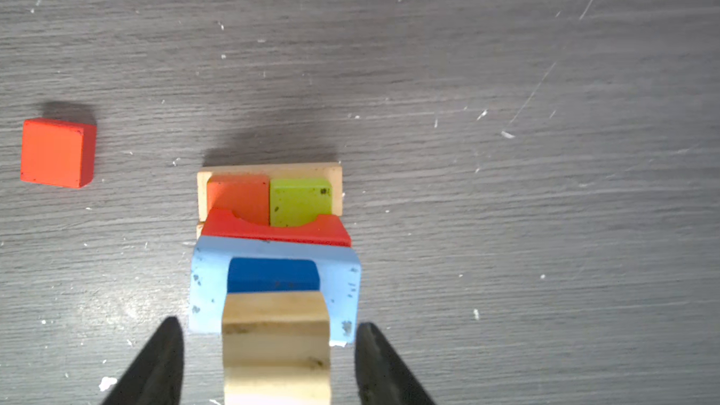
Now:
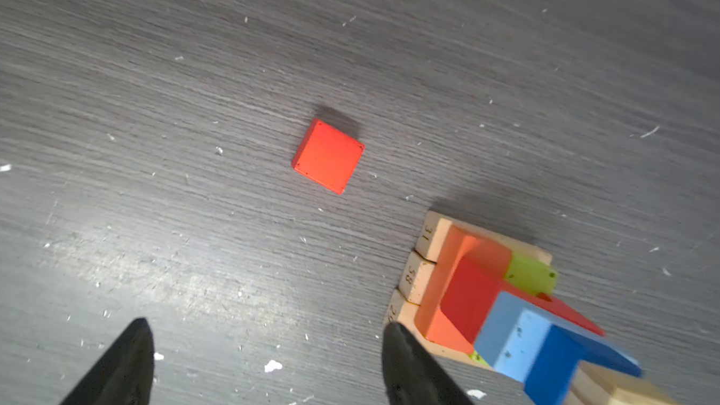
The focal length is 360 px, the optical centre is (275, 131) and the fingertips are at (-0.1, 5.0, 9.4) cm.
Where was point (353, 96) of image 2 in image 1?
[72, 80]
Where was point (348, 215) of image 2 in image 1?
[119, 204]
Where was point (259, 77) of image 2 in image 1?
out of view
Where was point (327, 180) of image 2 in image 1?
[61, 179]
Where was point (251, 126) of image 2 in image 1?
out of view
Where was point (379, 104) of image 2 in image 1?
[103, 77]
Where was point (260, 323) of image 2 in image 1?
[76, 344]
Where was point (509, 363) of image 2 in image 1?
[201, 318]
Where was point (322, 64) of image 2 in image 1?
[28, 61]
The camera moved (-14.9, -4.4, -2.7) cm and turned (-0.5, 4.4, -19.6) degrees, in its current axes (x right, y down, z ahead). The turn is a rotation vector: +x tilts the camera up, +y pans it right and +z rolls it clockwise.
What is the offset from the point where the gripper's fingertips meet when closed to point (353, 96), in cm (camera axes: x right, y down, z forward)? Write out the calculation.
In image 1: (72, 80)
Lens distortion: small
With the camera's turn undone = (72, 80) rotated by (0.5, -4.4, 19.6) degrees = (65, 1)
Shift in x = 65 - 353 = -288 px
Pixels from centre = 65 - 275 = -210 px
Depth = (focal length * move right - pixels from centre * move ahead) / shift = (360 * (-14.9) - (-210) * (-2.7)) / (-288) = (-5364 - 567) / (-288) = -5931 / (-288) = 20.6 cm
Right of the camera = (x - centre x) * depth / focal length = (353 - 275) * 20.6 / 360 = 4.5 cm
Down from the camera = (y - centre y) * depth / focal length = (96 - 131) * 20.6 / 360 = -2.0 cm
From the fingertips = (right, down, depth) - fingertips = (4.5, -2.0, 20.6) - (-0.1, 5.0, 9.4) = (4.6, -7.0, 11.2) cm
Between the fingers? no
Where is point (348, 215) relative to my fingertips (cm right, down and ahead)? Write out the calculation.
In image 1: (119, 204)
Lens distortion: small
With the camera's turn undone = (119, 204) rotated by (0.5, -4.4, 19.6) degrees = (70, 140)
Shift in x = 70 - 348 = -278 px
Pixels from centre = 70 - 275 = -205 px
Depth = (focal length * move right - pixels from centre * move ahead) / shift = (360 * (-14.9) - (-205) * (-2.7)) / (-278) = (-5364 - 553.5) / (-278) = -5917.5 / (-278) = 21.3 cm
Right of the camera: about 4.3 cm
Down from the camera: about 4.7 cm
From the fingertips = (right, down, depth) - fingertips = (4.3, 4.7, 21.3) - (-0.1, 5.0, 9.4) = (4.4, -0.3, 11.9) cm
Between the fingers? no
